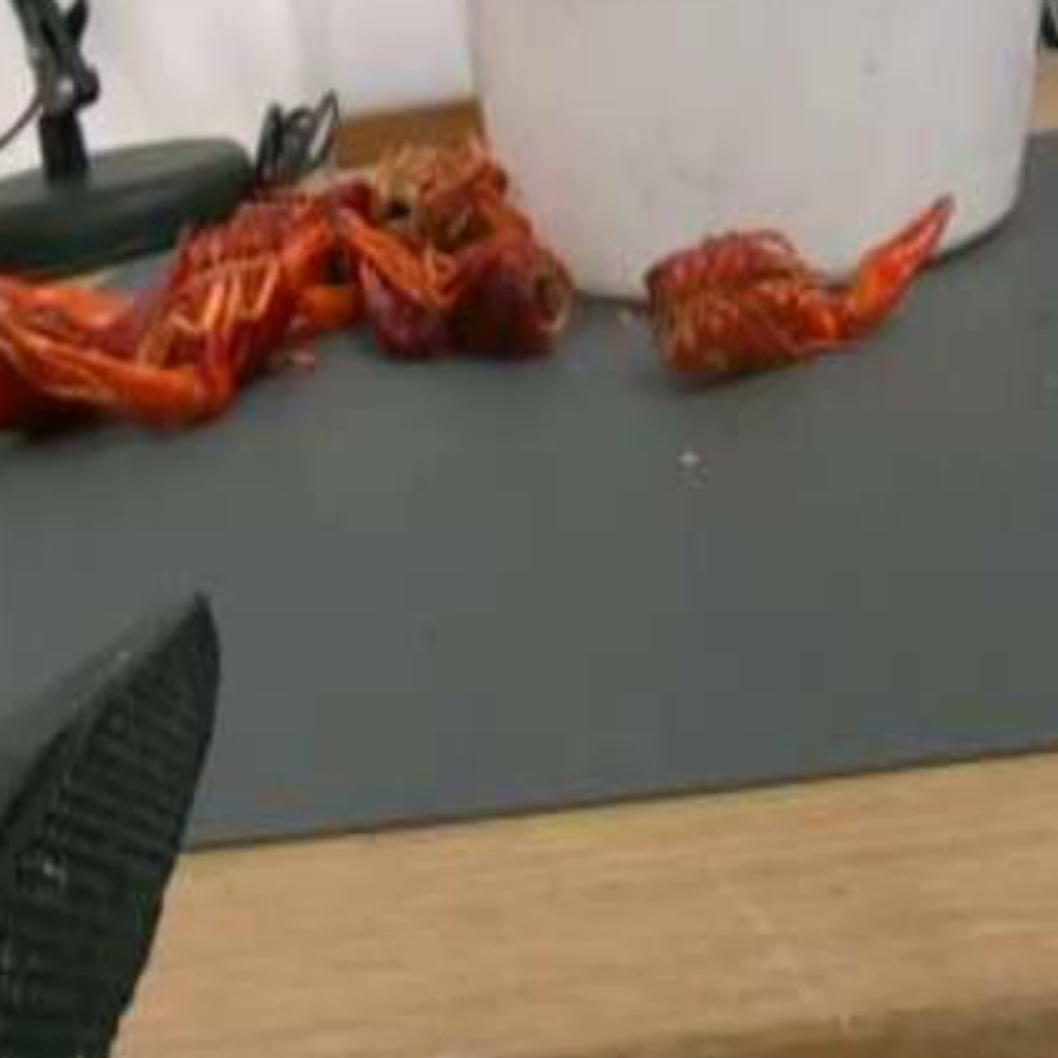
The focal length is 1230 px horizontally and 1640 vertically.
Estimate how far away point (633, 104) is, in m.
0.36
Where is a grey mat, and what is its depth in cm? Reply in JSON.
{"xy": [819, 525], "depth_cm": 25.2}
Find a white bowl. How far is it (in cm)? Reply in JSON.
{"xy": [756, 59], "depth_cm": 34.9}
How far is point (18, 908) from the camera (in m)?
0.08
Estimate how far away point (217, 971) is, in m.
0.17
